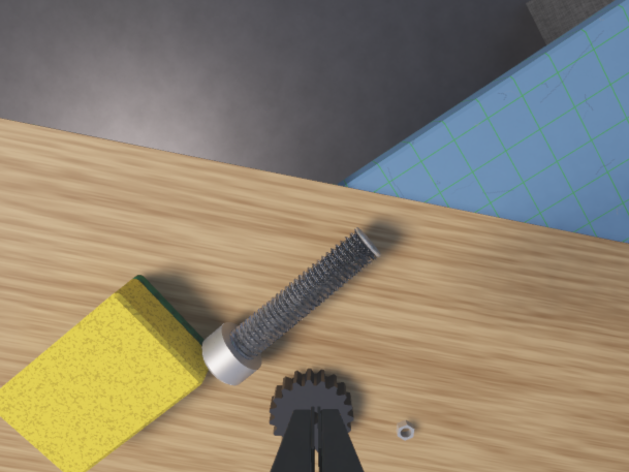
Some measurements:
Range to the nut at pixel (x=405, y=434) (centimetres)? Round it. Just the number.
27
Which is nearer in depth, the bolt at pixel (x=284, y=310) or point (x=317, y=83)?
bolt at pixel (x=284, y=310)
Along the viewing direction, how far away is the sponge at pixel (x=104, y=379) (centimetres)? Round it. Just the number.
23
depth from camera for the gear at pixel (x=307, y=397)
[centimetres] Round it. Just the number.
25
What distance separates point (x=463, y=367) from the camera (centimetres)? Round it. Just the number.
26
Tell me how far into the scene point (x=472, y=21) sits, measured from the camera. [centimetres] Round it. Just the number.
83
closer one? point (x=494, y=31) / point (x=227, y=359)
point (x=227, y=359)
